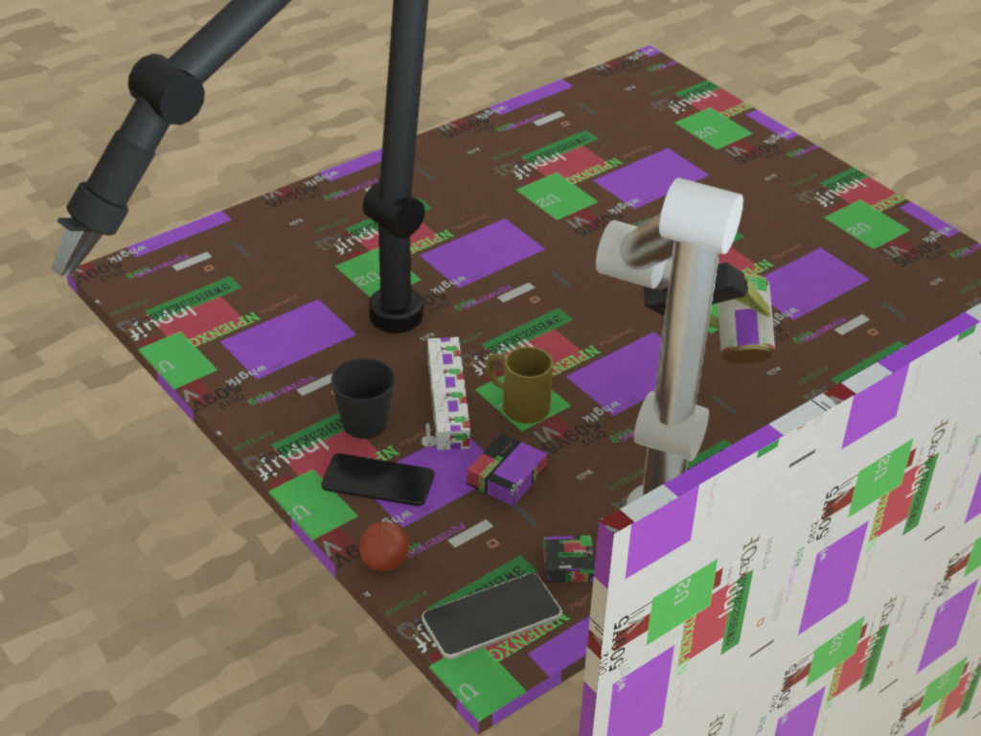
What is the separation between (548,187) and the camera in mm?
2620

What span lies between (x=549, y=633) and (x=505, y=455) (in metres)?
0.29

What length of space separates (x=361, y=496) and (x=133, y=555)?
1.14 metres

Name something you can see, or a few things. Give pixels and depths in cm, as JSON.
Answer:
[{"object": "phone", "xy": [490, 615], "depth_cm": 189.6}, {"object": "mug", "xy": [524, 383], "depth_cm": 212.5}]

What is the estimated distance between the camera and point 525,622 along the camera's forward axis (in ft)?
6.20

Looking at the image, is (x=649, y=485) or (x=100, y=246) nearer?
(x=649, y=485)

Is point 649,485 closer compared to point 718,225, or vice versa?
point 718,225

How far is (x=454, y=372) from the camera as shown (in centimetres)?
219.8

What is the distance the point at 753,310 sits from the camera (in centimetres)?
213.7

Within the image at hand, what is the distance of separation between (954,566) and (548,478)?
0.53 meters

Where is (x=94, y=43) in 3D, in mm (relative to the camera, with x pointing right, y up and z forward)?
(-1168, 956, 4569)

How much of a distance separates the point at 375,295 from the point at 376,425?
0.903 ft

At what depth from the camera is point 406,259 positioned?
225.4 centimetres

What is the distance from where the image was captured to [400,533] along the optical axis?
76.38 inches

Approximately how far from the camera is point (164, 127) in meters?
1.79

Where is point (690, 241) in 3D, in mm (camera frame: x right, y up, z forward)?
(220, 140, 1710)

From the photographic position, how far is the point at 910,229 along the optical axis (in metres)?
2.55

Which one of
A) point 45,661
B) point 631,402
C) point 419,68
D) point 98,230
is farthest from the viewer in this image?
point 45,661
